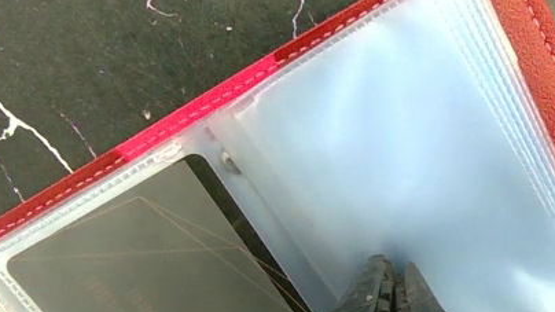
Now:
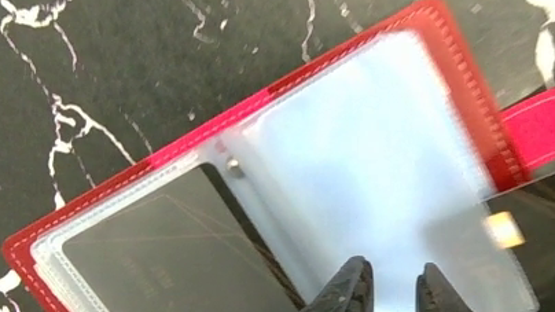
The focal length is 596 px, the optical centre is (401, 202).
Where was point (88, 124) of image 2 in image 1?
[12, 123]
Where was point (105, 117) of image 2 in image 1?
[33, 114]
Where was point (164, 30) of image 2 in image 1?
[106, 0]
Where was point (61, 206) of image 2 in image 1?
out of view
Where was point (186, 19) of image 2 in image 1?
out of view
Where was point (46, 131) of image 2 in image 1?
out of view
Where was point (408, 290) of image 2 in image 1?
out of view
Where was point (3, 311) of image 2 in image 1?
out of view
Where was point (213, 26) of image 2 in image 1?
out of view
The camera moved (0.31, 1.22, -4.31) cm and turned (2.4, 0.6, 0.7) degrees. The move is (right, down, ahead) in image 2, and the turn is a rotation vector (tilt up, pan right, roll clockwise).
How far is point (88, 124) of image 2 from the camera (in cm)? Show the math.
Match in image 1: (12, 123)
Lens distortion: small
Corrected for the turn = (12, 123) rotated by (-2.4, -0.6, -0.7) degrees = (4, 153)
Shift in x = 4 - 88 = -84 px
Pixels from centre = 4 - 401 = -397 px
Depth = (focal length * move right - pixels from centre * move ahead) / shift = (596 * 0.31 - (-397) * (-4.31)) / (-84) = (184.76 - 1711.07) / (-84) = -1526.31 / (-84) = 18.2 cm
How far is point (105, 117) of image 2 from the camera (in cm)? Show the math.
Match in image 1: (33, 114)
Lens distortion: small
Corrected for the turn = (33, 114) rotated by (-2.4, -0.6, -0.7) degrees = (25, 143)
Shift in x = 25 - 105 = -80 px
Pixels from centre = 25 - 401 = -376 px
Depth = (focal length * move right - pixels from centre * move ahead) / shift = (596 * 0.31 - (-376) * (-4.31)) / (-80) = (184.76 - 1620.56) / (-80) = -1435.8 / (-80) = 17.9 cm
